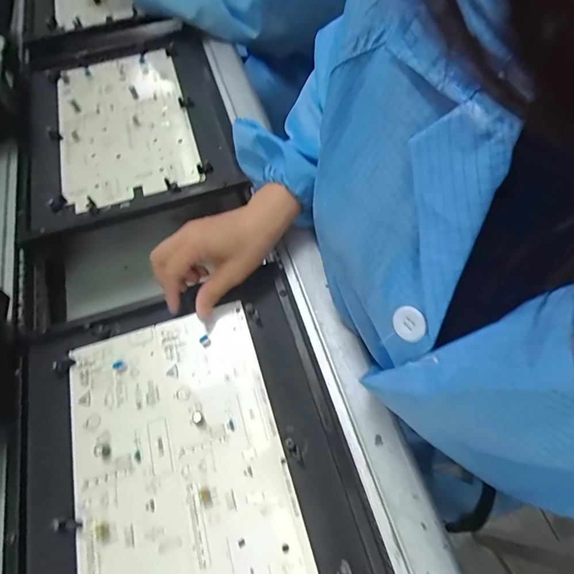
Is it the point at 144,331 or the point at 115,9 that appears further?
the point at 115,9

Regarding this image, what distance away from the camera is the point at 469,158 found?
17.5 centimetres

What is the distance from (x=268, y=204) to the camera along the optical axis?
1.214 ft

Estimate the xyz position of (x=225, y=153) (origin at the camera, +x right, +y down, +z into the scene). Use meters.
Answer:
(-0.079, -0.170, 0.483)

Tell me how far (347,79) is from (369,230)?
0.100 meters

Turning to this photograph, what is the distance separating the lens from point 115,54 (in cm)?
60.9

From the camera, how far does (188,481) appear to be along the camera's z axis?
0.315m

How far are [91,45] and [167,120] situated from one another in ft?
0.827

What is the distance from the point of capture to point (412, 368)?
213 mm

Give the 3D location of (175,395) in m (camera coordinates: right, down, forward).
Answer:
(-0.102, 0.099, 0.348)

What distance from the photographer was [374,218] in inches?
8.95

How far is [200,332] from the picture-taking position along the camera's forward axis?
1.220ft

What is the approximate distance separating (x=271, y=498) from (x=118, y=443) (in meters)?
0.139

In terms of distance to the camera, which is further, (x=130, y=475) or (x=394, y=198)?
(x=130, y=475)

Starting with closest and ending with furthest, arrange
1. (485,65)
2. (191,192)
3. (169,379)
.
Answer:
1. (485,65)
2. (169,379)
3. (191,192)

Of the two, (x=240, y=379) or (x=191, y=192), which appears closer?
(x=240, y=379)

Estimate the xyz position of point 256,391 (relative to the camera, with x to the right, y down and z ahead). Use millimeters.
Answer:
(-28, 96, 349)

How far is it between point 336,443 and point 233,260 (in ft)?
0.606

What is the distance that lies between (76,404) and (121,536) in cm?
12.0

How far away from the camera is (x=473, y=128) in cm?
17.3

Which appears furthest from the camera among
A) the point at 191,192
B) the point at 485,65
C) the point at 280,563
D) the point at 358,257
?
the point at 191,192

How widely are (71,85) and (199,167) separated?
26.8 centimetres

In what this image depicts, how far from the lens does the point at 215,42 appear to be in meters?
0.570
